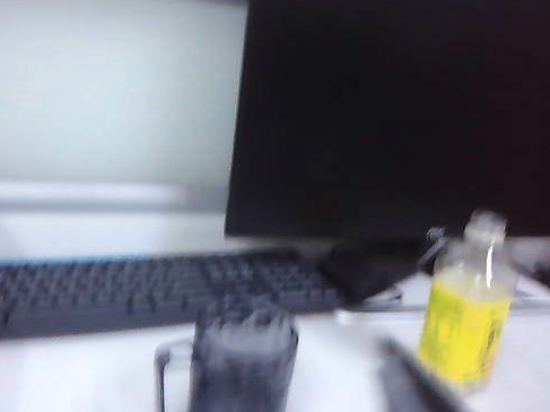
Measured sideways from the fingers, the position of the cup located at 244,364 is 0.021 meters to the right.
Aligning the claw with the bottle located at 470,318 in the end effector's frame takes 0.223 meters to the right and 0.266 meters down.
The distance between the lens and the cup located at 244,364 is 0.342 meters.
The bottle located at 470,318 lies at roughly 0.453 meters from the camera.
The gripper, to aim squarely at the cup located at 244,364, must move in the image down.
